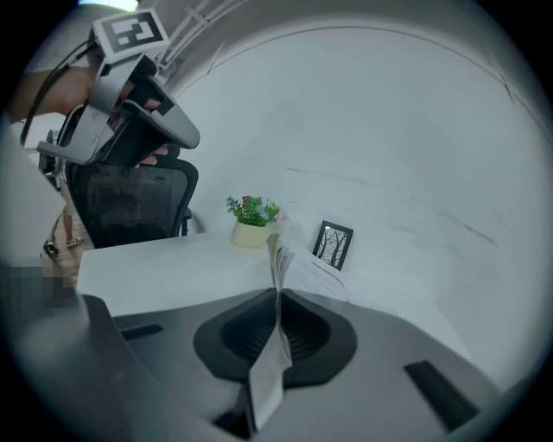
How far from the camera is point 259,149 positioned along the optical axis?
22.83 inches

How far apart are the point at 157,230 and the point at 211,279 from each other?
1.569 ft

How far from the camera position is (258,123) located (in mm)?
570

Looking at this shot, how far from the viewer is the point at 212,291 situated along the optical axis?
22.4 cm

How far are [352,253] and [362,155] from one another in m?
0.35

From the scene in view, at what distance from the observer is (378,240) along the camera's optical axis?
1.242 ft

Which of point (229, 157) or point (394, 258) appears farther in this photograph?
point (229, 157)

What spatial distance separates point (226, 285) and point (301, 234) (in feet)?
1.11

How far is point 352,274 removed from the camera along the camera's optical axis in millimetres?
417

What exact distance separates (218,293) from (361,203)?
0.48 m

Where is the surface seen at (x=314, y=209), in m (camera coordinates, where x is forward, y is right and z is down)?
(0.481, 0.139, -0.052)

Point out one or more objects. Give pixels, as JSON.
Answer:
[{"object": "pages", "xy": [279, 258]}]

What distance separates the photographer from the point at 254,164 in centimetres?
59.9

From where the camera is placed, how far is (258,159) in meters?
0.59

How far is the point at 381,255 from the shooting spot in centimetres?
37.5

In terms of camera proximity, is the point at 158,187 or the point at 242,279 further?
the point at 158,187

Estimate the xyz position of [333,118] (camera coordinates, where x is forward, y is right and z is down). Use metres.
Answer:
(0.410, 0.220, -0.412)

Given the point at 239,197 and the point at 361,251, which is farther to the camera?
the point at 239,197
